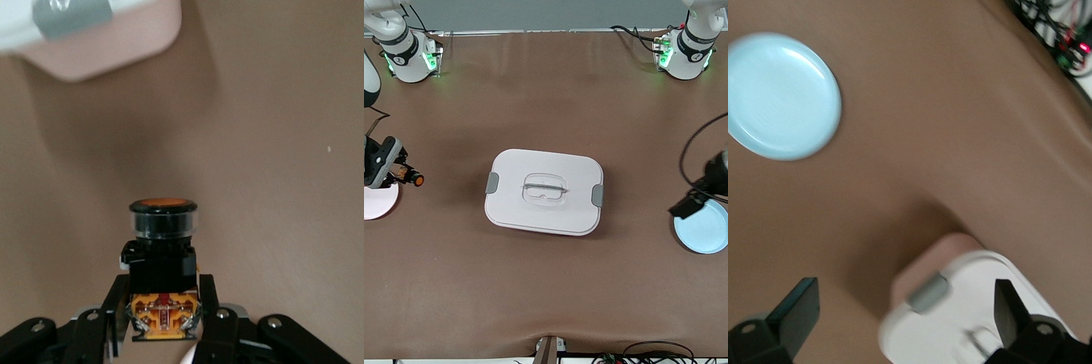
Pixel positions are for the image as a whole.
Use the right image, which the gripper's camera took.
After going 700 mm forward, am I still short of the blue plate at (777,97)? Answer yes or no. No
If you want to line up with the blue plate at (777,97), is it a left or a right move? Left
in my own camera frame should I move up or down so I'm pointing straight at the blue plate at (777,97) Up
